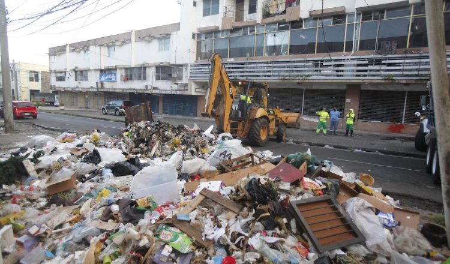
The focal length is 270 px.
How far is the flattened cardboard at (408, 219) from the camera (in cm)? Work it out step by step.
Opposite edges: (393, 212), (420, 219)
Actual size ≈ 37.2 cm
Size in pixels = sqrt((420 - 393)^2 + (219 - 212)^2) = 28 px
Distance from the camera = focal length * actual size / size in pixels = 270 * 37.2 / 28 = 358.7 cm
